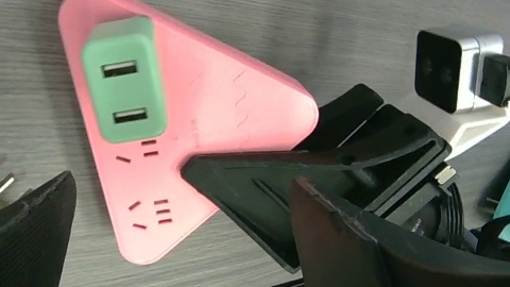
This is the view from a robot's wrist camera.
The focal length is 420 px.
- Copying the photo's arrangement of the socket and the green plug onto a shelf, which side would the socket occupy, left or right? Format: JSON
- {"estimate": "right"}
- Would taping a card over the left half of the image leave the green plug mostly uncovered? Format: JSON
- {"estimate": "no"}
